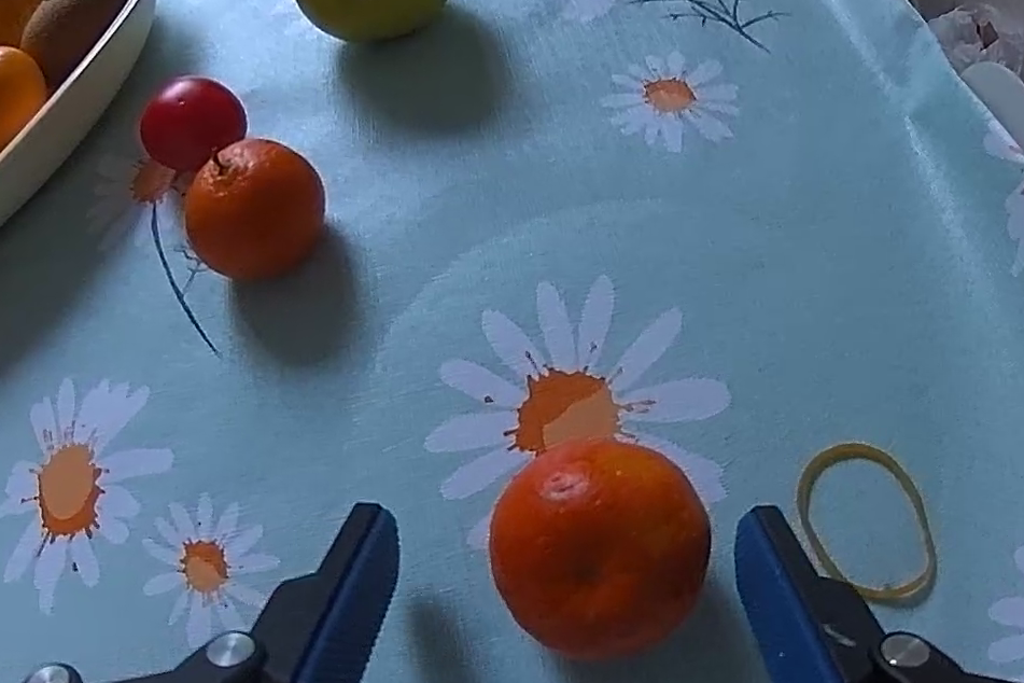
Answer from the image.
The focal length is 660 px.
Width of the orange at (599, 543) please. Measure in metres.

0.037 metres

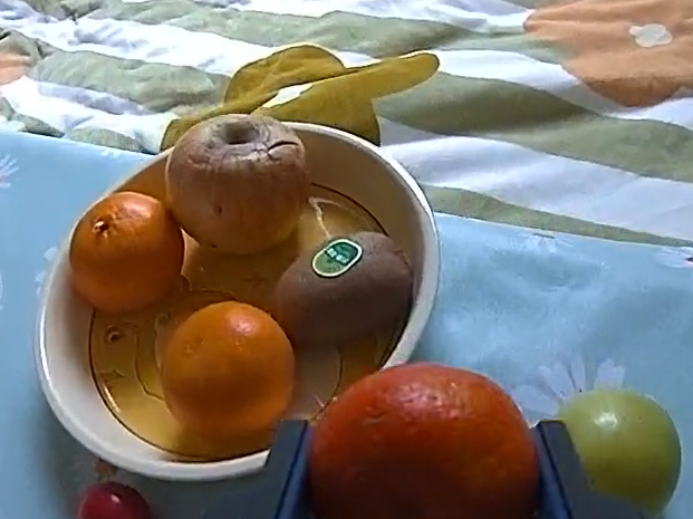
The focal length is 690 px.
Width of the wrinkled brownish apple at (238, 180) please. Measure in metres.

0.069 metres

